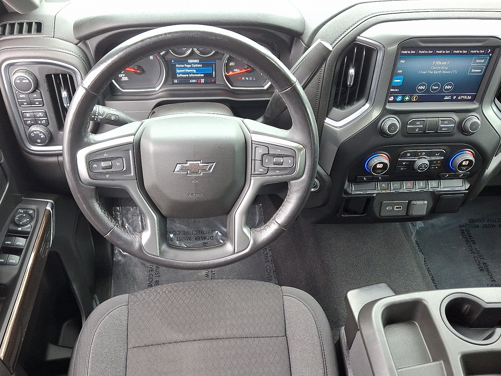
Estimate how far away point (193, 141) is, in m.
0.587
